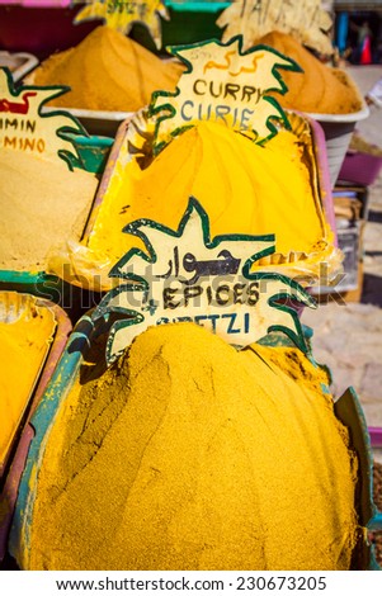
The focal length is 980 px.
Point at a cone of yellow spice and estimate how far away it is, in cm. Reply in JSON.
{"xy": [196, 463], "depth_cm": 115.8}
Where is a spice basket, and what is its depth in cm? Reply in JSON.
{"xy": [62, 393], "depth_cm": 128.4}
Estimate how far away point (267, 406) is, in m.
1.23
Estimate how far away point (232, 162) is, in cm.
168.0
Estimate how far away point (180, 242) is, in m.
1.27
